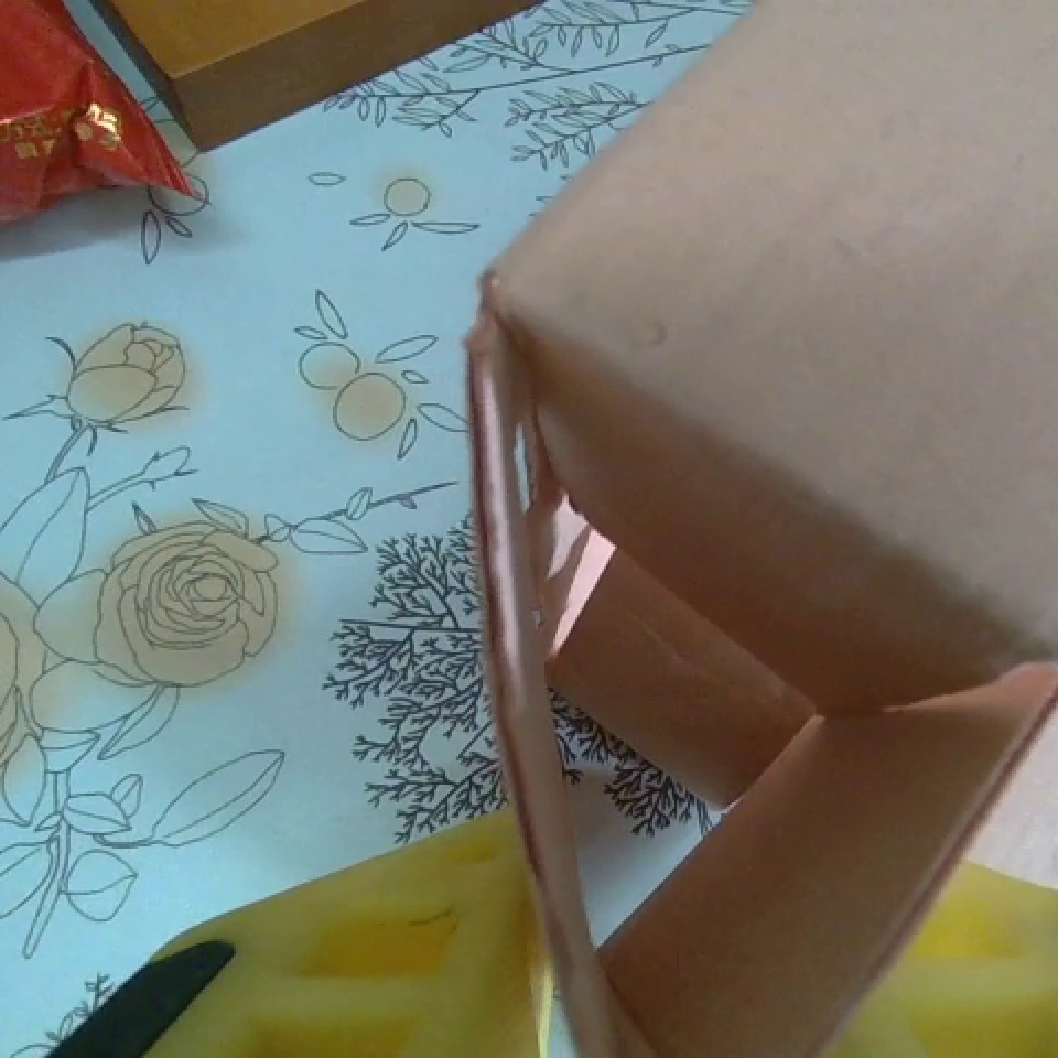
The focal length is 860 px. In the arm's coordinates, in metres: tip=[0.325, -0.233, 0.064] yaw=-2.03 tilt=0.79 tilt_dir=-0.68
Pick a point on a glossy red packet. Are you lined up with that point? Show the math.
Glossy red packet: at (42, 126)
Going straight down, the gripper lands at: (592, 832)
Gap right in the image ≈ -0.085 m
Gap up in the image ≈ 0.097 m
Image right, in the arm's axes = (cos(yaw), sin(yaw)) = (cos(-2.03), sin(-2.03)) = (-0.443, -0.896)
Image up, in the arm's axes = (-sin(yaw), cos(yaw)) = (0.896, -0.443)
Move = gap right × image right + gap up × image up = -0.085 × (-0.443, -0.896) + 0.097 × (0.896, -0.443) = (0.125, 0.033) m
Target = tip + move = (0.325, -0.233) + (0.125, 0.033) = (0.450, -0.200) m
Distance to move = √(0.125² + 0.033²) = 0.129 m
Lined up (within 0.02 m)? 0.129 ≥ 0.02, so no
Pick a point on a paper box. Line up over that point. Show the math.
Paper box: at (856, 364)
Going straight down, the gripper lands at: (592, 832)
Gap right in the image ≈ -0.001 m
Gap up in the image ≈ 0.029 m
Image right, in the arm's axes = (cos(yaw), sin(yaw)) = (cos(-2.03), sin(-2.03)) = (-0.443, -0.896)
Image up, in the arm's axes = (-sin(yaw), cos(yaw)) = (0.896, -0.443)
Move = gap right × image right + gap up × image up = -0.001 × (-0.443, -0.896) + 0.029 × (0.896, -0.443) = (0.026, -0.012) m
Target = tip + move = (0.325, -0.233) + (0.026, -0.012) = (0.351, -0.245) m
Distance to move = √(0.026² + (-0.012)²) = 0.029 m
Lined up to begin with (within 0.02 m)? 0.029 ≥ 0.02, so no
